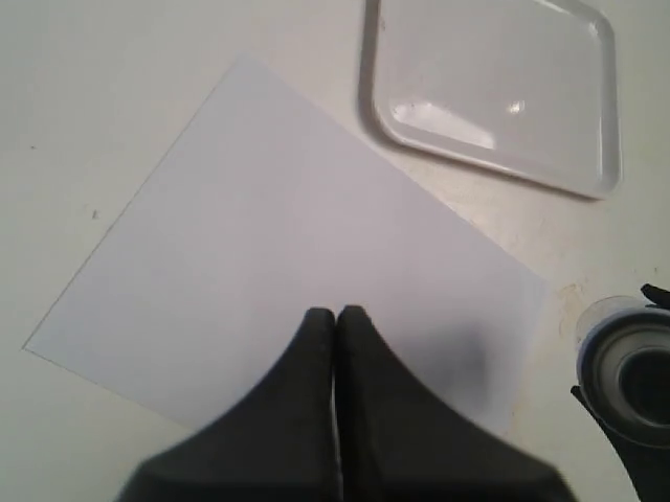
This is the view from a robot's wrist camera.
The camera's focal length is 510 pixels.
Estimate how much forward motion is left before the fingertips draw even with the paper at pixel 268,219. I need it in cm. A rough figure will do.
20
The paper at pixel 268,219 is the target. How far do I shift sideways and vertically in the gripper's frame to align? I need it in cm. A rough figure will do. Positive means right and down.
-4, 4
